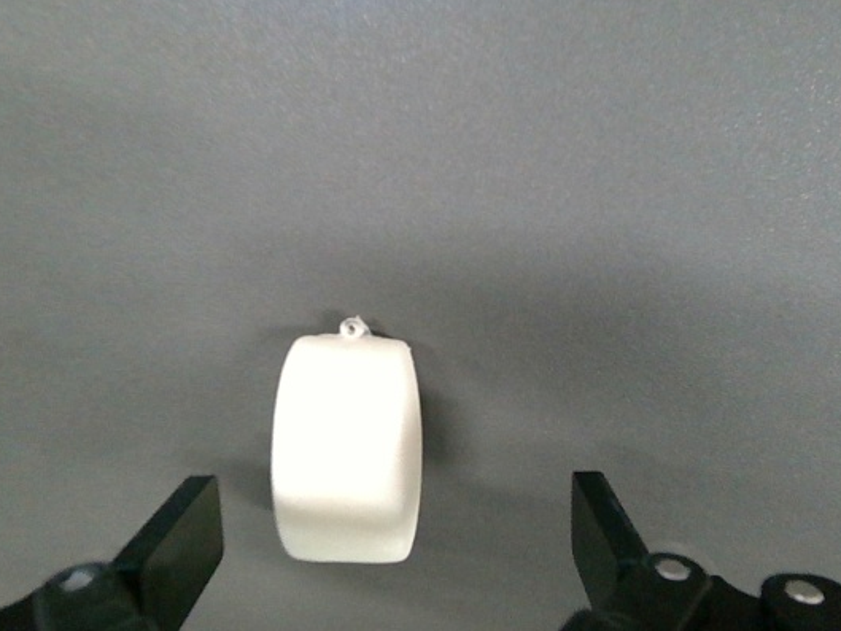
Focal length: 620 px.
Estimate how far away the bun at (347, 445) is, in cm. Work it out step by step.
True span ~ 6.4 cm
Edges: (347, 318), (347, 561)
Span in the image = 561 - 318 = 243 px
Depth = focal length * true span / span in the image = 620 * 6.4 / 243 = 16.3 cm
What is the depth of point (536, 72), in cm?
16.7
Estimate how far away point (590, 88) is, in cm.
16.7
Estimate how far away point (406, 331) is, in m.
0.18
